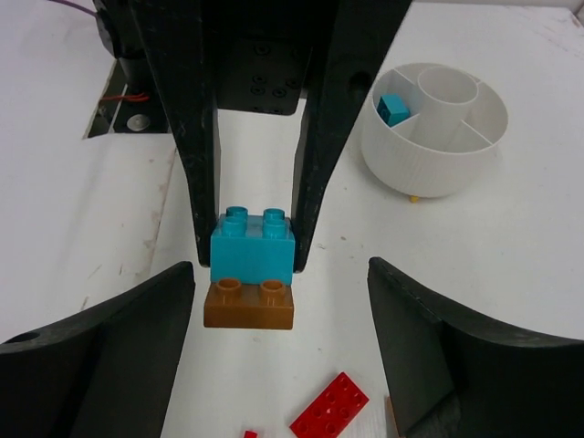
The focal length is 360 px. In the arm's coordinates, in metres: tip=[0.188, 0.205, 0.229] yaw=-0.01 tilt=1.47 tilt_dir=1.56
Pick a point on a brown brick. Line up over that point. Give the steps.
Brown brick: at (248, 304)
Spot straight below the gripper: (281, 268)
Offset right in the image ≈ -0.012 m
Offset up in the image ≈ -0.020 m
Image right, in the arm's axes = (cos(yaw), sin(yaw)) = (cos(-0.01), sin(-0.01)) = (1.000, -0.010)
Image up, in the arm's axes = (-sin(yaw), cos(yaw)) = (0.010, 1.000)
Move = offset right × image right + offset up × image up = -0.012 × (1.000, -0.010) + (-0.020) × (0.010, 1.000) = (-0.012, -0.020) m
Goal = tip + move = (0.188, 0.205) + (-0.012, -0.020) = (0.176, 0.185) m
Length of the move = √((-0.012)² + (-0.020)²) = 0.023 m
Lined up before moving (within 0.02 m)? 0.023 ≥ 0.02, so no
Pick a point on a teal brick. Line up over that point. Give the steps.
Teal brick: at (252, 246)
Spot straight below the gripper: (281, 268)
Offset right in the image ≈ -0.012 m
Offset up in the image ≈ 0.002 m
Image right, in the arm's axes = (cos(yaw), sin(yaw)) = (cos(-0.01), sin(-0.01)) = (1.000, -0.010)
Image up, in the arm's axes = (-sin(yaw), cos(yaw)) = (0.010, 1.000)
Move = offset right × image right + offset up × image up = -0.012 × (1.000, -0.010) + 0.002 × (0.010, 1.000) = (-0.012, 0.002) m
Goal = tip + move = (0.188, 0.205) + (-0.012, 0.002) = (0.176, 0.207) m
Length of the move = √((-0.012)² + 0.002²) = 0.012 m
Lined up before moving (within 0.02 m)? 0.012 < 0.02, so yes
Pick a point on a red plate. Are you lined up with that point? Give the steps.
Red plate: at (330, 415)
Spot straight below the gripper: (281, 268)
Offset right in the image ≈ 0.047 m
Offset up in the image ≈ -0.035 m
Image right, in the arm's axes = (cos(yaw), sin(yaw)) = (cos(-0.01), sin(-0.01)) = (1.000, -0.010)
Image up, in the arm's axes = (-sin(yaw), cos(yaw)) = (0.010, 1.000)
Move = offset right × image right + offset up × image up = 0.047 × (1.000, -0.010) + (-0.035) × (0.010, 1.000) = (0.047, -0.035) m
Goal = tip + move = (0.188, 0.205) + (0.047, -0.035) = (0.235, 0.170) m
Length of the move = √(0.047² + (-0.035)²) = 0.059 m
Lined up (within 0.02 m)? 0.059 ≥ 0.02, so no
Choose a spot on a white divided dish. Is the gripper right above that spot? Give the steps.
White divided dish: at (436, 128)
Spot straight below the gripper: (281, 268)
Offset right in the image ≈ 0.165 m
Offset up in the image ≈ 0.228 m
Image right, in the arm's axes = (cos(yaw), sin(yaw)) = (cos(-0.01), sin(-0.01)) = (1.000, -0.010)
Image up, in the arm's axes = (-sin(yaw), cos(yaw)) = (0.010, 1.000)
Move = offset right × image right + offset up × image up = 0.165 × (1.000, -0.010) + 0.228 × (0.010, 1.000) = (0.167, 0.226) m
Goal = tip + move = (0.188, 0.205) + (0.167, 0.226) = (0.355, 0.431) m
Length of the move = √(0.167² + 0.226²) = 0.281 m
Lined up (within 0.02 m)? 0.281 ≥ 0.02, so no
